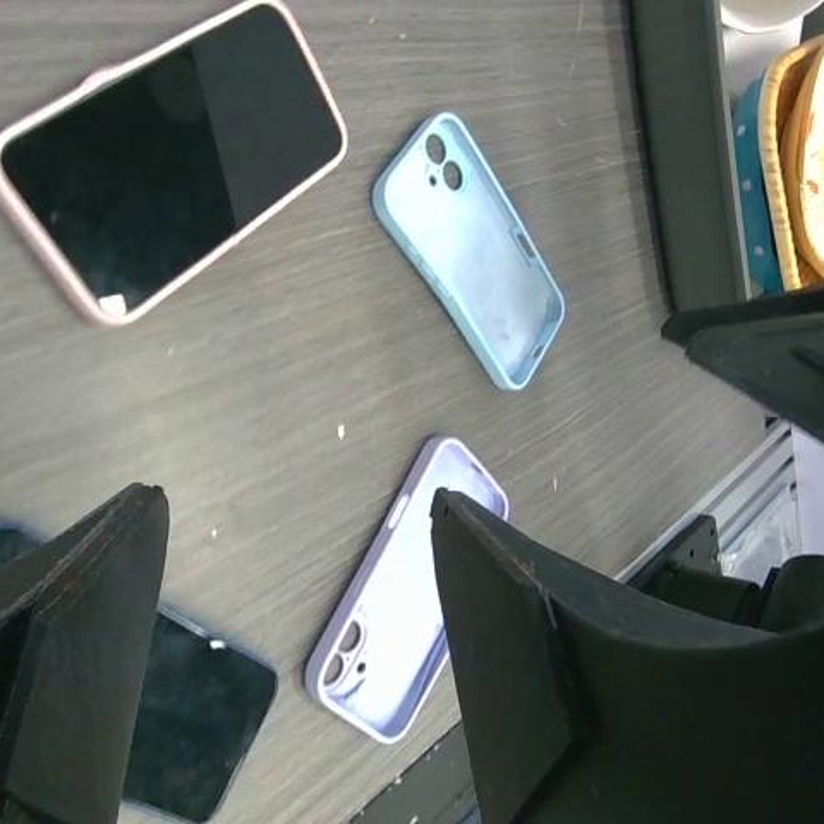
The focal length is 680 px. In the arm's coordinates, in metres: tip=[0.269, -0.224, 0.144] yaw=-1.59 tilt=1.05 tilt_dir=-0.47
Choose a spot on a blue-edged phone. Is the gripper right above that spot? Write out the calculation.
Blue-edged phone: at (210, 694)
Going straight down, the gripper lands at: (89, 468)
Error right in the image ≈ 0.049 m
Error up in the image ≈ -0.095 m
Image right, in the arm's axes = (cos(yaw), sin(yaw)) = (cos(-1.59), sin(-1.59)) = (-0.019, -1.000)
Image up, in the arm's axes = (-sin(yaw), cos(yaw)) = (1.000, -0.019)
Move = error right × image right + error up × image up = 0.049 × (-0.019, -1.000) + (-0.095) × (1.000, -0.019) = (-0.096, -0.047) m
Goal = tip + move = (0.269, -0.224) + (-0.096, -0.047) = (0.173, -0.271) m
Distance to move = √((-0.096)² + (-0.047)²) = 0.107 m
Lined up (within 0.02 m)? 0.107 ≥ 0.02, so no
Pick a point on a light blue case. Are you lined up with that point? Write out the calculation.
Light blue case: at (466, 239)
Going straight down, the gripper lands at: (89, 468)
Error right in the image ≈ 0.205 m
Error up in the image ≈ 0.119 m
Image right, in the arm's axes = (cos(yaw), sin(yaw)) = (cos(-1.59), sin(-1.59)) = (-0.019, -1.000)
Image up, in the arm's axes = (-sin(yaw), cos(yaw)) = (1.000, -0.019)
Move = error right × image right + error up × image up = 0.205 × (-0.019, -1.000) + 0.119 × (1.000, -0.019) = (0.115, -0.207) m
Goal = tip + move = (0.269, -0.224) + (0.115, -0.207) = (0.384, -0.431) m
Distance to move = √(0.115² + (-0.207)²) = 0.237 m
Lined up (within 0.02 m)? 0.237 ≥ 0.02, so no
